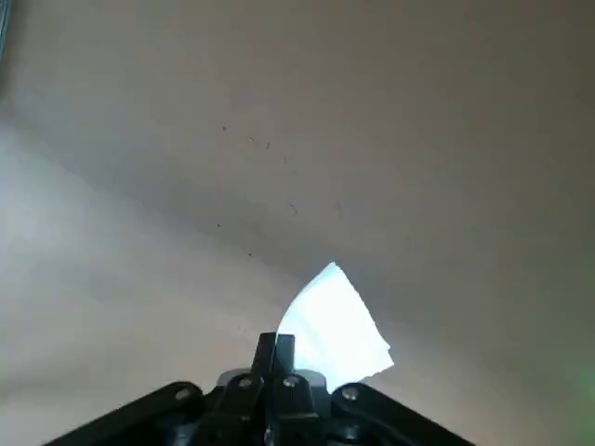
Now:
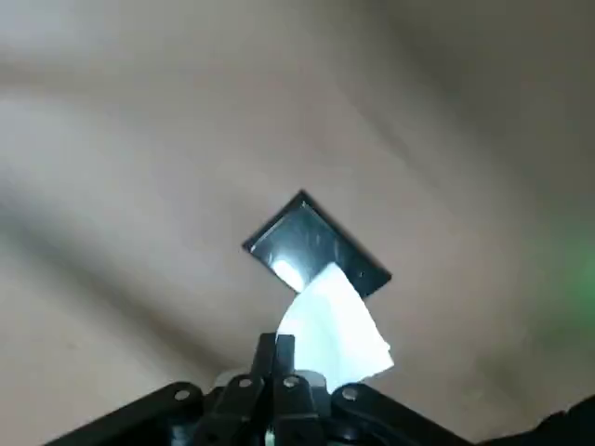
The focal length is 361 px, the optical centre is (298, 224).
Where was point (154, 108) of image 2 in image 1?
[127, 383]
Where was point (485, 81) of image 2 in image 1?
[404, 292]
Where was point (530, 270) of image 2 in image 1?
[524, 425]
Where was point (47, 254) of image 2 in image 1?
out of view
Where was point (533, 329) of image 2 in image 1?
out of view
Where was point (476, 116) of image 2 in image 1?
[408, 319]
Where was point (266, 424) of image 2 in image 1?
on the gripper
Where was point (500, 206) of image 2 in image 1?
[466, 380]
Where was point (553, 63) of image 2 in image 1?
[459, 264]
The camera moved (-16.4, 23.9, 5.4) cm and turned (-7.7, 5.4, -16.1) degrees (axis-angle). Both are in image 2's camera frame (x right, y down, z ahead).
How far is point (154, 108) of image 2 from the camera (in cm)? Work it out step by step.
Match in image 1: (127, 383)
Lens distortion: small
Without the rotation = (127, 383) rotated by (7.7, -5.4, 16.1) degrees = (60, 278)
Shift in y = 278 - 108 = 170 px
Pixels from centre = 278 - 224 = 54 px
Depth = (focal length · move down - pixels from centre · move ahead) / shift = (361 · 23.9 - 54 · 5.4) / 170 = (8627.9 - 291.6) / 170 = 8336.3 / 170 = 49.0 cm
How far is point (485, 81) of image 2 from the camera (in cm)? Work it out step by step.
Match in image 1: (404, 292)
Lens distortion: small
Without the rotation = (404, 292) rotated by (7.7, -5.4, 16.1) degrees = (351, 263)
Shift in y = 263 - 81 = 182 px
Pixels from centre = 263 - 224 = 39 px
Depth = (focal length · move down - pixels from centre · move ahead) / shift = (361 · 23.9 - 39 · 5.4) / 182 = (8627.9 - 210.6) / 182 = 8417.3 / 182 = 46.2 cm
